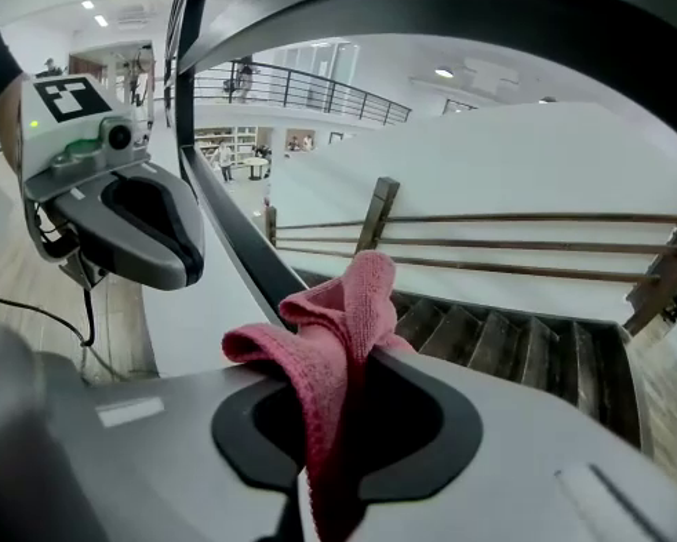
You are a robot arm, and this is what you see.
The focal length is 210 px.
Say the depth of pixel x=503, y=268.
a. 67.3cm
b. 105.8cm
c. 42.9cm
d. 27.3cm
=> b. 105.8cm
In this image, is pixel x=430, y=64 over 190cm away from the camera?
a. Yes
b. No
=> a. Yes
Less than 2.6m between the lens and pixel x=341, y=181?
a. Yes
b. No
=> a. Yes
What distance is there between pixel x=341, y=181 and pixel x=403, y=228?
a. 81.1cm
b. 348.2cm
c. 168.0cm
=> a. 81.1cm
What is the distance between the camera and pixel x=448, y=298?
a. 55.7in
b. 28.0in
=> a. 55.7in
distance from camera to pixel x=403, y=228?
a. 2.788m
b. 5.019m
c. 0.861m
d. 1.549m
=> d. 1.549m
